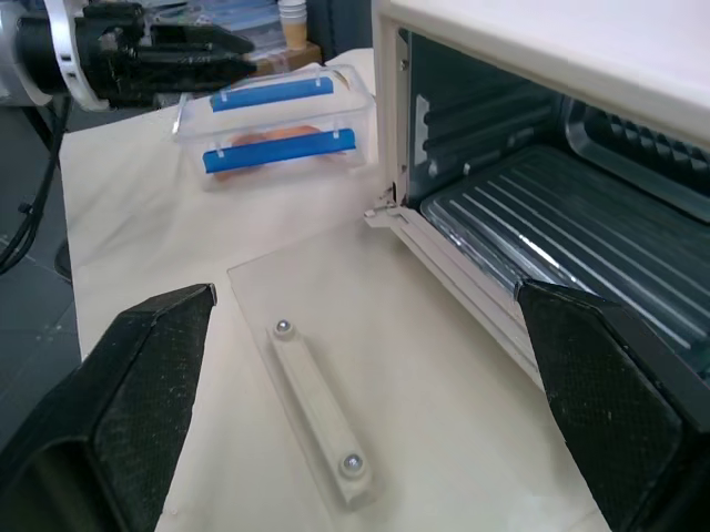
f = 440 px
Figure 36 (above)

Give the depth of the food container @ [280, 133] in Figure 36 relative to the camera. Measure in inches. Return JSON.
{"answer_in": 16.8}
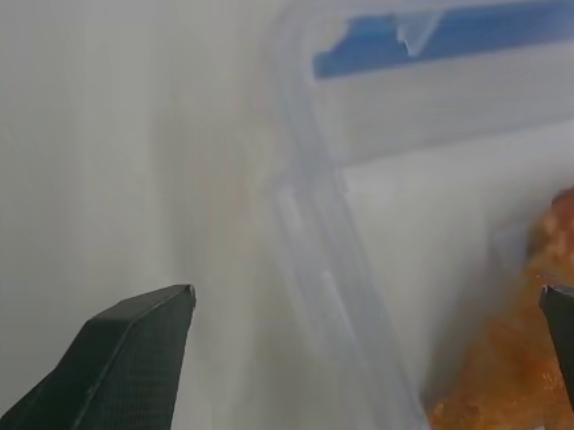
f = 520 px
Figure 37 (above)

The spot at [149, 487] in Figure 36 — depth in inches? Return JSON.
{"answer_in": 2.7}
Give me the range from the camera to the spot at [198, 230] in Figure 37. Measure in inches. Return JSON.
{"answer_in": 6.3}
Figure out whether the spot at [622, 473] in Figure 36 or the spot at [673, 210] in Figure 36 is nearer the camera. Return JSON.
{"answer": "spot at [622, 473] in Figure 36"}
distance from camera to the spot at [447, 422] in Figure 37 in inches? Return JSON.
{"answer_in": 5.2}
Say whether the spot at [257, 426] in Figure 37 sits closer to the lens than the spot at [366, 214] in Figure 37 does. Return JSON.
{"answer": true}
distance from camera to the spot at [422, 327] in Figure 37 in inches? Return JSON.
{"answer_in": 6.1}
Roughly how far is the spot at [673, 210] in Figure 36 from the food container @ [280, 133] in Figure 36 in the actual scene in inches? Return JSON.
{"answer_in": 13.2}
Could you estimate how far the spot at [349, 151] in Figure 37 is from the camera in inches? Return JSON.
{"answer_in": 6.9}
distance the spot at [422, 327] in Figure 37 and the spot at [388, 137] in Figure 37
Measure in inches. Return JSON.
{"answer_in": 2.6}
